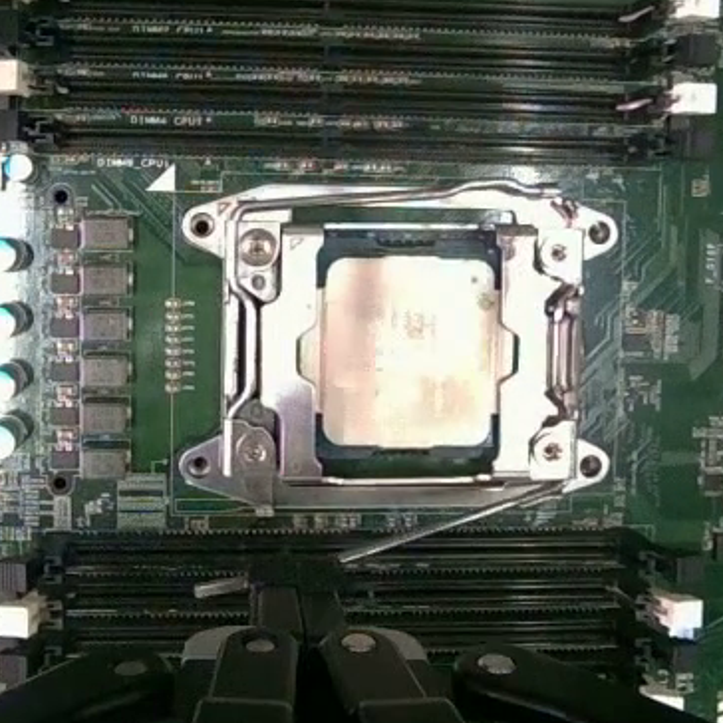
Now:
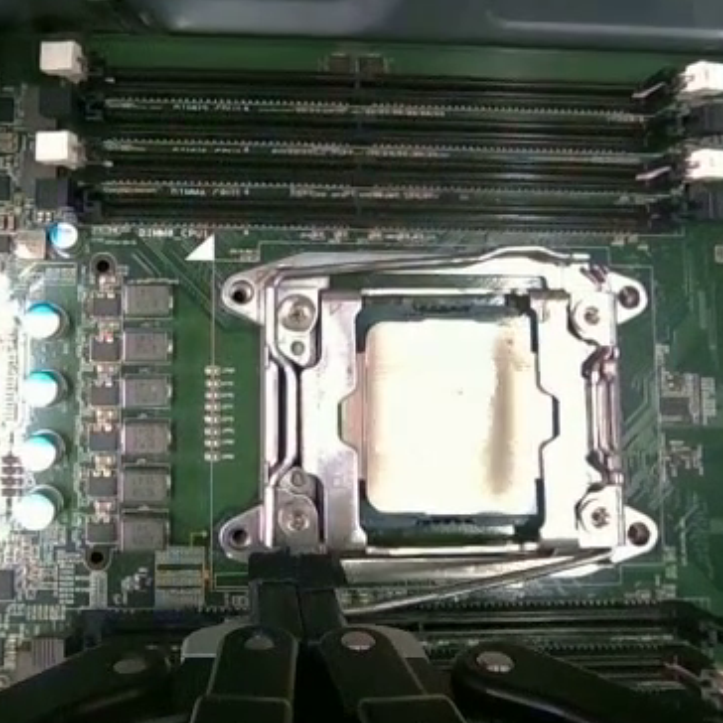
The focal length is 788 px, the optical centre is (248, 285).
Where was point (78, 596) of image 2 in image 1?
[43, 519]
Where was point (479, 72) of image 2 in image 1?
out of view
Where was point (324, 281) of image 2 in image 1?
[287, 214]
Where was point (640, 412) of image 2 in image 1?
[602, 347]
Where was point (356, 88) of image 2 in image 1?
[325, 9]
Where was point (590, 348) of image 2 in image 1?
[555, 285]
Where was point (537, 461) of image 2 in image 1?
[494, 397]
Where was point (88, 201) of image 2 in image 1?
[41, 133]
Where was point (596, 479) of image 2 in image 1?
[553, 413]
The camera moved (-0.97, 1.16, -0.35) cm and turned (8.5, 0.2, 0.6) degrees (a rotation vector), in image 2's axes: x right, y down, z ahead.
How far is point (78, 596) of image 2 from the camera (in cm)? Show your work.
Same point in image 1: (43, 519)
Lens distortion: small
Without the rotation = (43, 519) rotated by (-8.5, -0.2, -0.6) degrees = (31, 656)
Disparity in y = 656 − 596 = 60 px
Pixels from centre = 656 − 285 = 371 px
Depth = (focal length × move down − pixels from centre × move ahead) / disparity = (788 × 1.16 − 371 × (-0.35)) / 60 = (914.08 − (-129.85)) / 60 = 1043.93 / 60 = 17.4 cm
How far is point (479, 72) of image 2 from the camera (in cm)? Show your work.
Same point in image 1: out of view, so can't triangulate
Depth ≈ 19.6 cm
